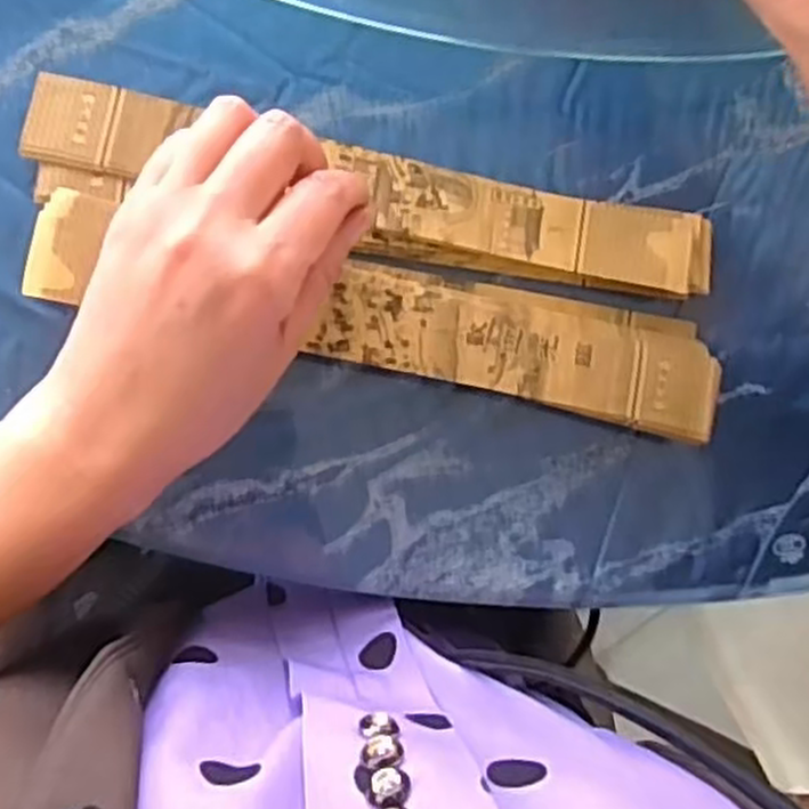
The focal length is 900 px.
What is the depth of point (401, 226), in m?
0.348
